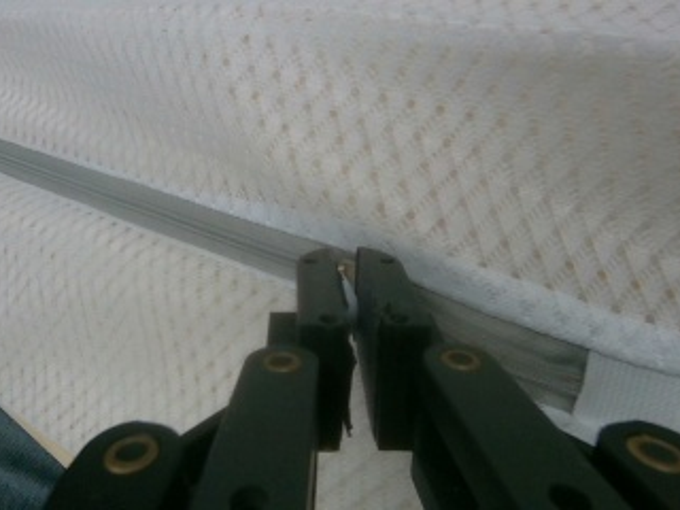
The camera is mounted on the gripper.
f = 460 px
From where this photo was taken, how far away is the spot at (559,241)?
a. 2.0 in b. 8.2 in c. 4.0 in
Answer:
c
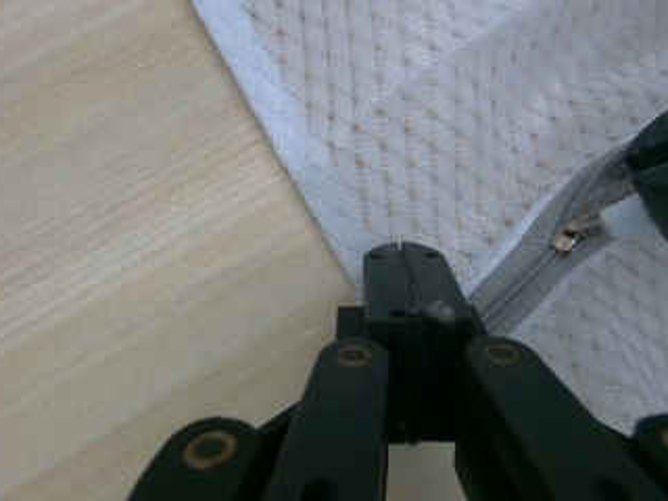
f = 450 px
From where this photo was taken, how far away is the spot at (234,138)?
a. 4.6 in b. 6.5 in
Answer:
a
